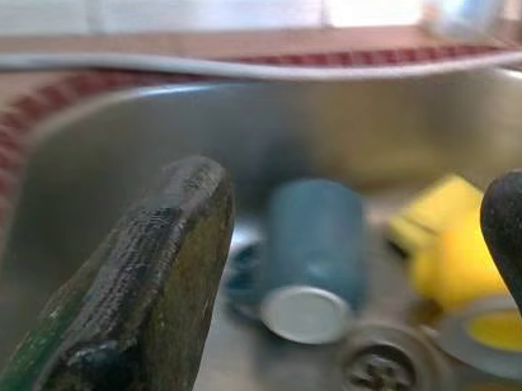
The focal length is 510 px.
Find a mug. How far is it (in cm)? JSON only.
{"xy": [315, 248], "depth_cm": 32.6}
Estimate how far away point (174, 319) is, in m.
0.07
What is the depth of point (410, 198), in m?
0.45
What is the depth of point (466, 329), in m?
0.33
